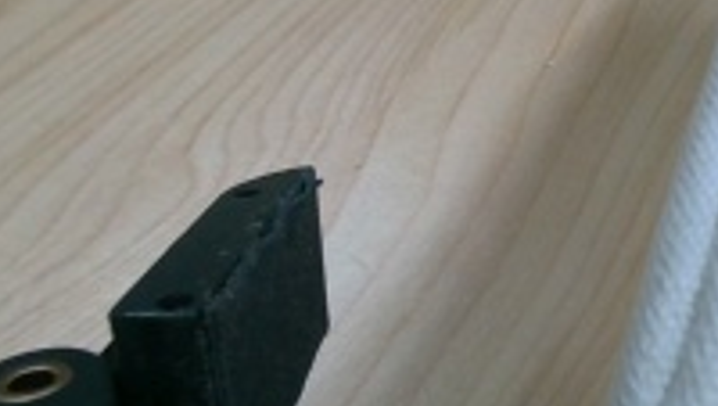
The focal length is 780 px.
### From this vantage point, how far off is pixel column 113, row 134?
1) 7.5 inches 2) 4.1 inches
1

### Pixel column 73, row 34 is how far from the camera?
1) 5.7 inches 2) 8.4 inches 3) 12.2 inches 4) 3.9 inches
2

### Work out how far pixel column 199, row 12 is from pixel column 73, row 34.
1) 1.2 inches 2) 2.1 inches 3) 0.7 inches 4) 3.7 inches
1

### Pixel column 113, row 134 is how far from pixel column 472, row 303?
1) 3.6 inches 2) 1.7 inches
1

